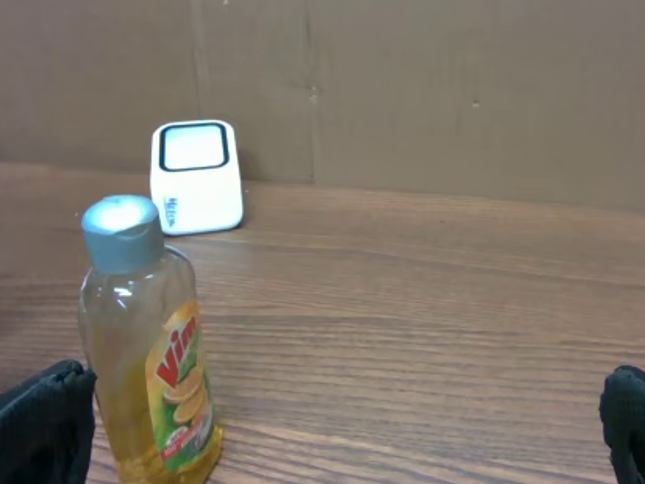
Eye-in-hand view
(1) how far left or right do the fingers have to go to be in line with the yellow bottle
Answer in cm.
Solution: Left by 9.9 centimetres.
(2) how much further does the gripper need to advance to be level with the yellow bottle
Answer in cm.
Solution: 10.9 centimetres.
